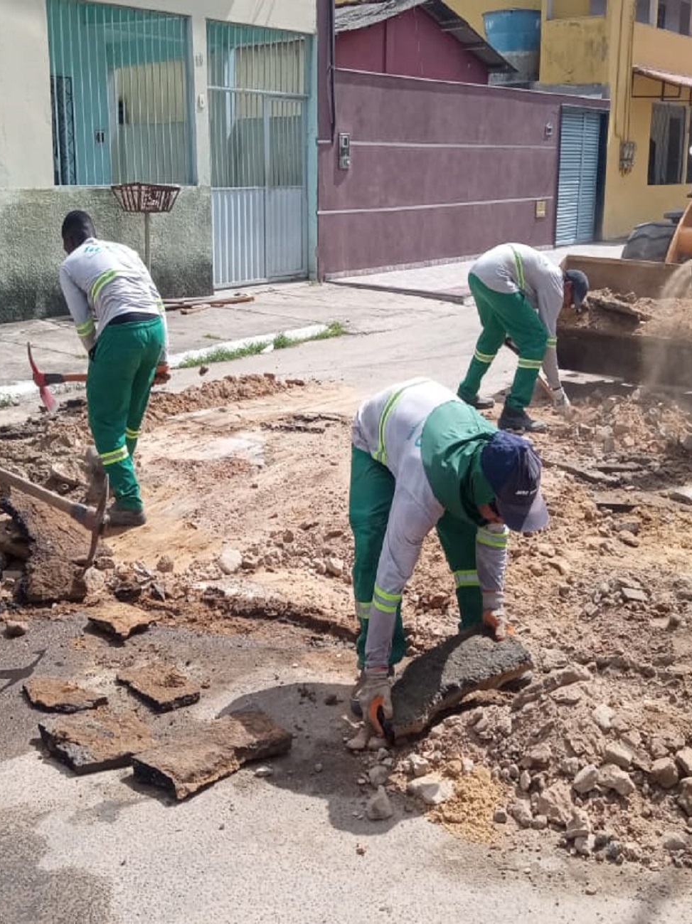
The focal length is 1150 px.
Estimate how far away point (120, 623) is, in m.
4.902
